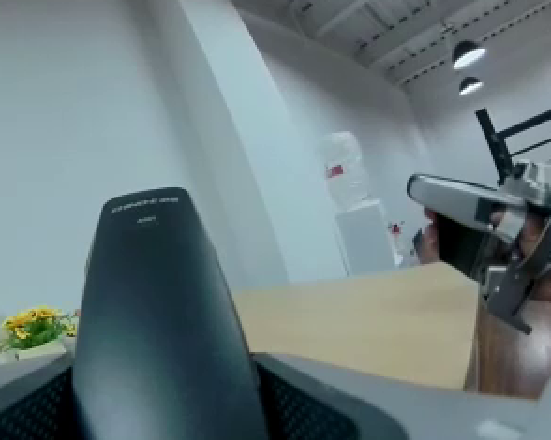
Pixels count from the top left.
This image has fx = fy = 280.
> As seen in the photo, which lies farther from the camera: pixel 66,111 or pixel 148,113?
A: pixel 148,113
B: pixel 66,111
A: pixel 148,113
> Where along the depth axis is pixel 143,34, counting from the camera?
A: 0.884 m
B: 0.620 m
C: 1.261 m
C: 1.261 m
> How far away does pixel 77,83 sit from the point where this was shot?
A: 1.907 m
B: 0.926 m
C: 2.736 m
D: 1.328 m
B: 0.926 m
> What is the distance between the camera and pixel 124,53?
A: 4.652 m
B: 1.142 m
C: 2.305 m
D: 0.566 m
B: 1.142 m
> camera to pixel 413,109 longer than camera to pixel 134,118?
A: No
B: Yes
B: Yes
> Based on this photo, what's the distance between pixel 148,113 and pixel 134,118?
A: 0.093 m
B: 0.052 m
A: 0.093 m
